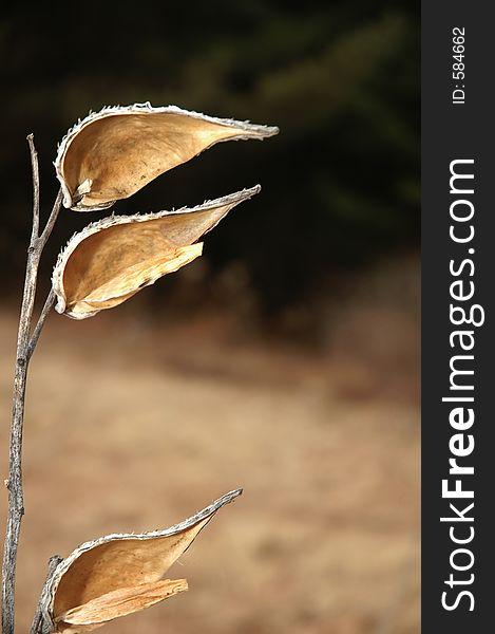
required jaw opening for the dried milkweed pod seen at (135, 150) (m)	0.03
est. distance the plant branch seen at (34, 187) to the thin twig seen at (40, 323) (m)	0.06
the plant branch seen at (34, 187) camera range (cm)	59
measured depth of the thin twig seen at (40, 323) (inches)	23
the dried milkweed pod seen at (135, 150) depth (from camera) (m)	0.59
